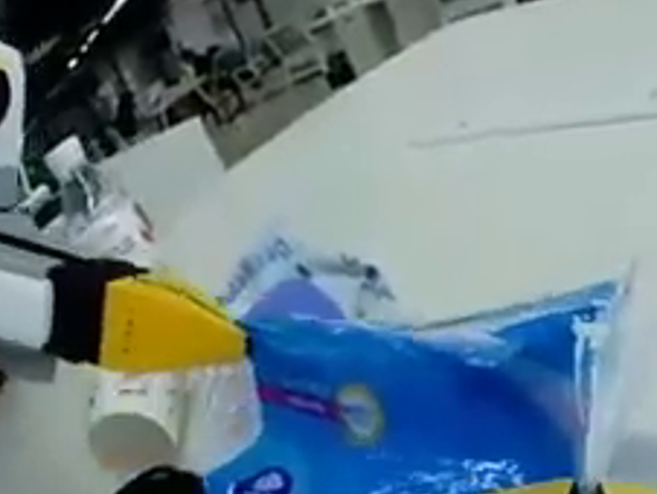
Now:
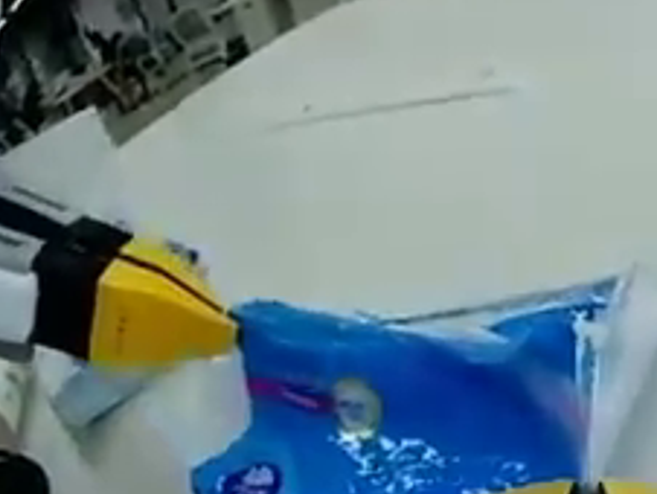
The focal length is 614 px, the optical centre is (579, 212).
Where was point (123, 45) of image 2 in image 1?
[219, 57]
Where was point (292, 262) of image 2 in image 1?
[492, 280]
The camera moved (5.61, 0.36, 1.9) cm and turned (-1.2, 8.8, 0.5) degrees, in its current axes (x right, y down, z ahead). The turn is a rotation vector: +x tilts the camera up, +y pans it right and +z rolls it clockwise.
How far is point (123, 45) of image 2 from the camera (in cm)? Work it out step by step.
In image 1: (219, 57)
Lens distortion: too large to triangulate
Depth by eye ~ 429.7 cm
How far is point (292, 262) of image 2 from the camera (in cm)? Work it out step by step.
In image 1: (492, 280)
Lens distortion: too large to triangulate
Depth by eye ~ 30.0 cm
